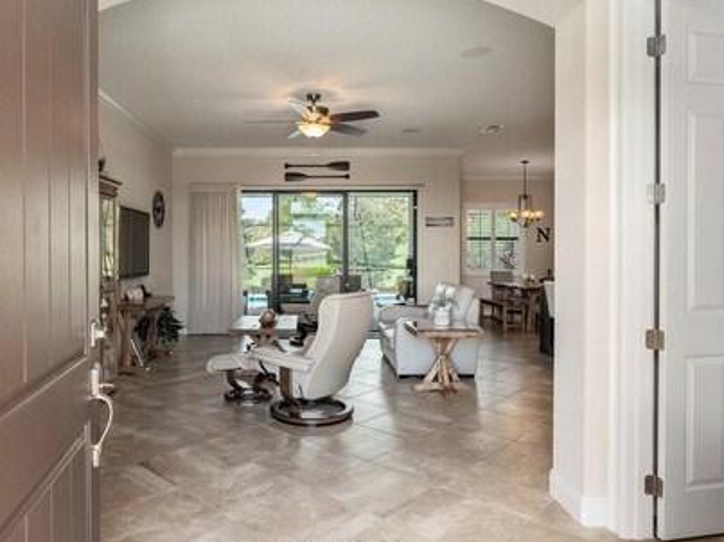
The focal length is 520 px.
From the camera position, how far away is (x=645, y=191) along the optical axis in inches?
93.6

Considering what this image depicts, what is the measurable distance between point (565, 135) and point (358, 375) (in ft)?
11.2

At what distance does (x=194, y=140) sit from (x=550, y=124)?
4728 millimetres

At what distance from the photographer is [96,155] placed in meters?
1.40

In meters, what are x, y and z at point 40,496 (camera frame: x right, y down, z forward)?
(-0.63, 0.44, 0.97)

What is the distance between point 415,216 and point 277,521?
646 cm

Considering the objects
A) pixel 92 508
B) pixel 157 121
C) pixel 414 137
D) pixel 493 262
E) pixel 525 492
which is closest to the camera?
pixel 92 508

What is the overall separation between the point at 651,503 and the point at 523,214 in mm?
7390

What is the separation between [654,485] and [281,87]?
14.0ft

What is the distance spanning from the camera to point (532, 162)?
9251 millimetres

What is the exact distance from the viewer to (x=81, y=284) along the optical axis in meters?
1.25

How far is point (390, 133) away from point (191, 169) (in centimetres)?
313

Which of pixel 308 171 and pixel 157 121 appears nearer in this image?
pixel 157 121

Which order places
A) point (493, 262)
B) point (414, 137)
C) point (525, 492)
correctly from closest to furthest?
point (525, 492), point (414, 137), point (493, 262)

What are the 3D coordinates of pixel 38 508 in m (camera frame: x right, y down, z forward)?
(-0.63, 0.47, 0.97)

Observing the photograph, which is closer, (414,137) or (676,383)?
(676,383)

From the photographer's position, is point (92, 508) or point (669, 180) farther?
point (669, 180)

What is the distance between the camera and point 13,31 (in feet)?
2.74

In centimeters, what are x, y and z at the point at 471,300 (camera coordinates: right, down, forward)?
(106, 29, 524)

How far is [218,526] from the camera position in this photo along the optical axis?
2.37 meters

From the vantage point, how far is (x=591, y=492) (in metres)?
2.53

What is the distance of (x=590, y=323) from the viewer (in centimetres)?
252

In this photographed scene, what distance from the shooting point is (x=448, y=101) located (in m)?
5.61
